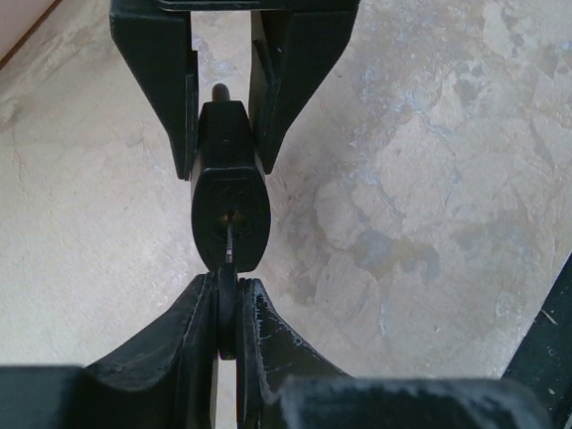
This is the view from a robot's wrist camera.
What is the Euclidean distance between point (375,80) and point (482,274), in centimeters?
Around 14.2 centimeters, point to point.
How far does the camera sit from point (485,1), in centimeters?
31.6 centimeters or so.
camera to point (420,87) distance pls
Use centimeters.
I'd estimate 28.9 centimeters.
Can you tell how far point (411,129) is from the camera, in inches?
Its depth is about 10.9 inches.
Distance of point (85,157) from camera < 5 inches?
No.
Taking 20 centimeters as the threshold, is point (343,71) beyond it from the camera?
Yes.
